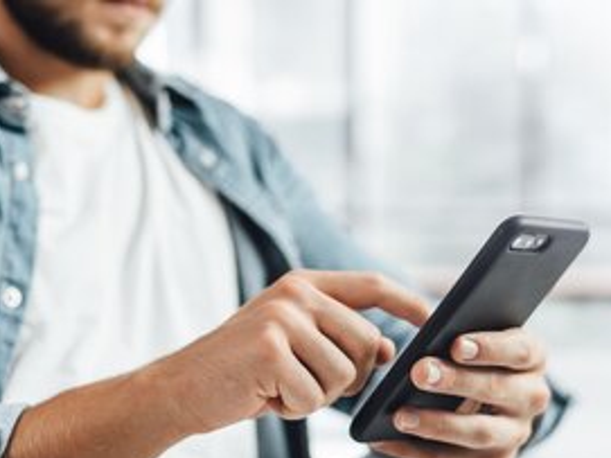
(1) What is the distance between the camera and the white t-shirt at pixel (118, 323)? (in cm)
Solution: roughly 160.5 cm
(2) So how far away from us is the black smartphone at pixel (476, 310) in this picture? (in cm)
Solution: roughly 121.2 cm
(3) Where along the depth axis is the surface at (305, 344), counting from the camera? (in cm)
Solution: roughly 121.1 cm
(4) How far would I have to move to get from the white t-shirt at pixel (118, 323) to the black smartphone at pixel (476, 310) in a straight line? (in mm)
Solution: roughly 467 mm
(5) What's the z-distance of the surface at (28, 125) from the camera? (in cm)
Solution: roughly 159.7 cm
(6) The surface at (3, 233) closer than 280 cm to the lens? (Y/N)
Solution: Y
